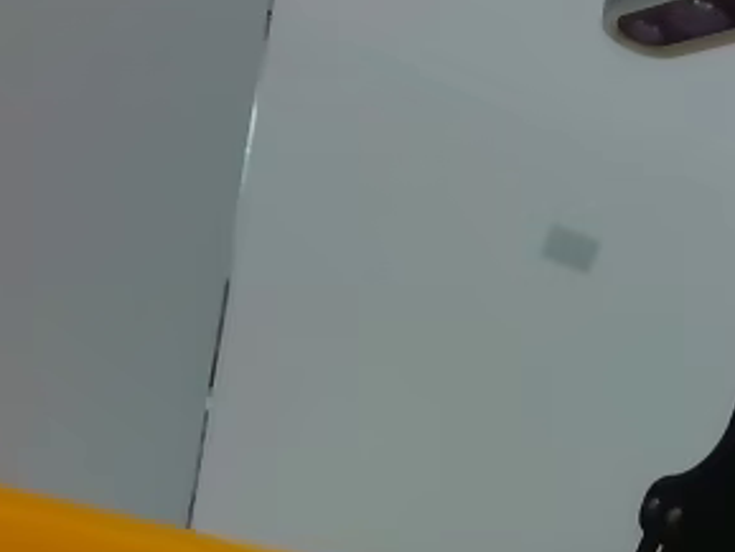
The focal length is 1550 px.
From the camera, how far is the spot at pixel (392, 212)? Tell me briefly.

Roughly 92.7 centimetres from the viewpoint.

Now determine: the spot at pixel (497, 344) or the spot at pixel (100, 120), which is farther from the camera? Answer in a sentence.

That would be the spot at pixel (497, 344).

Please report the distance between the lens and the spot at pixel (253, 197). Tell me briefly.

Maybe 94.4 centimetres.

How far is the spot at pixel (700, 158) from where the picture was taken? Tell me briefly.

Roughly 89.3 centimetres.

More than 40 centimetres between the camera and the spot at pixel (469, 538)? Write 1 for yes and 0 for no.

1

